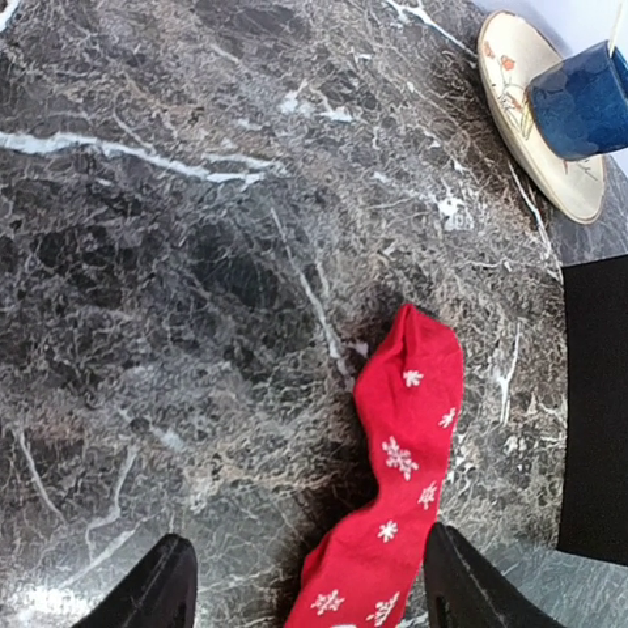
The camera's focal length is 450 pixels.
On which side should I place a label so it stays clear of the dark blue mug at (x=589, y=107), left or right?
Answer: left
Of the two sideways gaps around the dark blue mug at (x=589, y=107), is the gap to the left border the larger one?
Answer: yes
